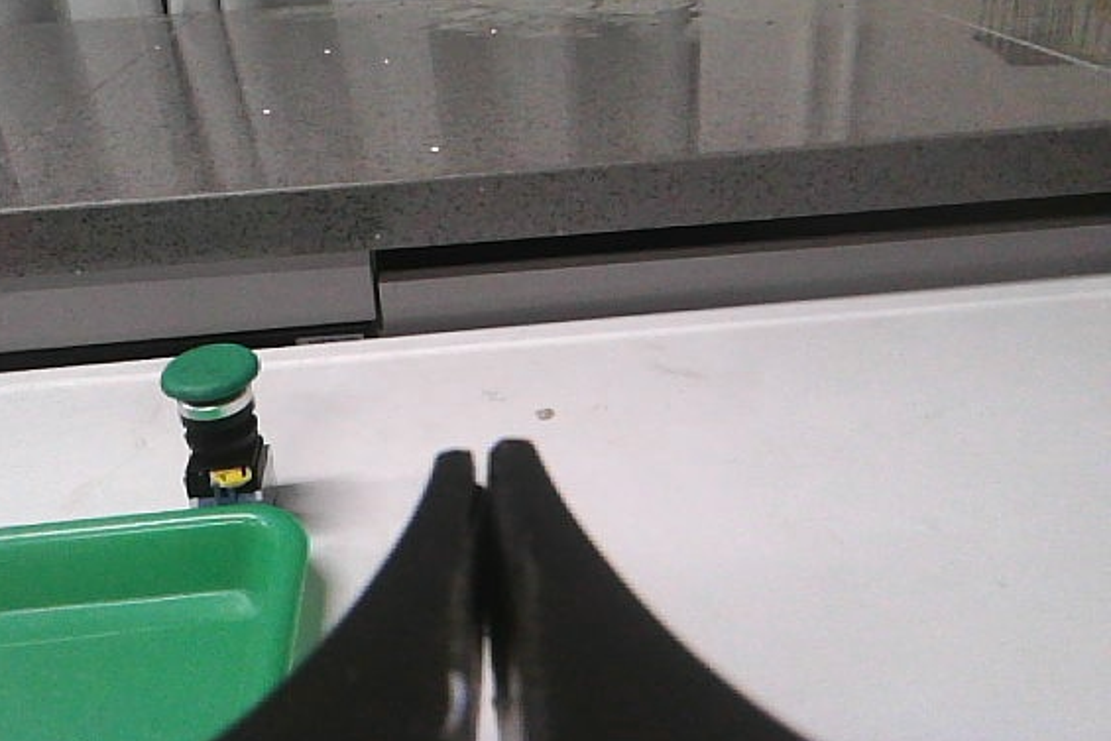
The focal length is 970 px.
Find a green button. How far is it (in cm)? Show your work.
Pixel: (213, 374)
Opposite edges: (162, 374), (256, 374)
Size in the image = 256 - 162 = 94 px
Real size ≈ 3.7 cm
Depth = focal length × real size / size in the image = 970 × 3.7 / 94 = 38.2 cm
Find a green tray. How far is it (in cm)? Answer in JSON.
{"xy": [130, 629], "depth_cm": 36.7}
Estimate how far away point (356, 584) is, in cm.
38.1
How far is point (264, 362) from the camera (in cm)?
54.4
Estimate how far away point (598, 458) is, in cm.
44.5
